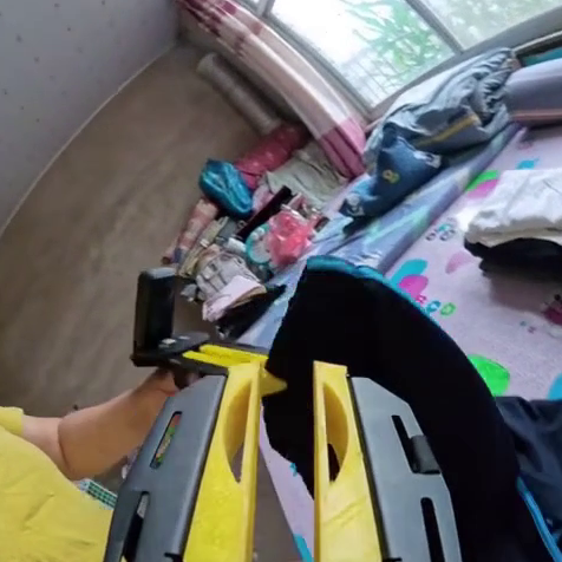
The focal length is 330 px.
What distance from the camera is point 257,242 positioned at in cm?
224.6

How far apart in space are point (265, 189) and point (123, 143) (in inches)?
61.70

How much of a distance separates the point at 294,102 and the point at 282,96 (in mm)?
141

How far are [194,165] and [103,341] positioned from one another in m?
2.062

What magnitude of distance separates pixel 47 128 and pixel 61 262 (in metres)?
1.355

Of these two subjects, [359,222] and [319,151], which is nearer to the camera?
[359,222]

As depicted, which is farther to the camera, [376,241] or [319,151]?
[319,151]

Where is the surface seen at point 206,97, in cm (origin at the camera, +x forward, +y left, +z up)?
(325.0, 74.8, 195.1)

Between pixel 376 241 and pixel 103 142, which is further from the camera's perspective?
pixel 103 142

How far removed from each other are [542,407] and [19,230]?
13.424 ft

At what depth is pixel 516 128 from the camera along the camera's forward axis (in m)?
1.155

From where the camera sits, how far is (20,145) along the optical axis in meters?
2.362

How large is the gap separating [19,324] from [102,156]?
1.977 metres

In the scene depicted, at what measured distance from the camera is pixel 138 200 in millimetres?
3195

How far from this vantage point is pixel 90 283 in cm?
314.6

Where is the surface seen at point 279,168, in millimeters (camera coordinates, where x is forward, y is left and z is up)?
(2994, 14, 1026)

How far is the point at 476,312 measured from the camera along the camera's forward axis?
2.200 feet

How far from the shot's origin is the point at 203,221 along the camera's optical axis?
2935 millimetres

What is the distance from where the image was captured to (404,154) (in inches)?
53.09

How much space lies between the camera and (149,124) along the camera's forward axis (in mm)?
3142

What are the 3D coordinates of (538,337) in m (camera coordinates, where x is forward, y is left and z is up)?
(0.499, -0.474, -0.073)
